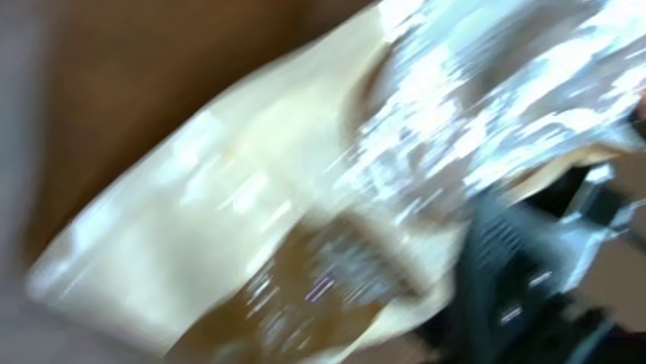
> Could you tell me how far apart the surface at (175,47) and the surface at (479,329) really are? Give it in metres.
approx. 0.145 metres
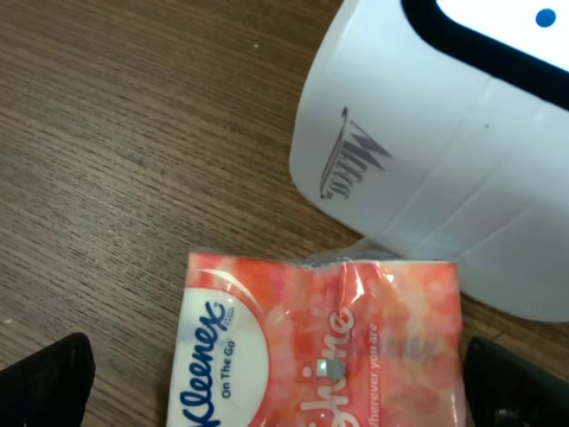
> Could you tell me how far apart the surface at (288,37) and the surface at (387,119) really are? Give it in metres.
approx. 0.091 metres
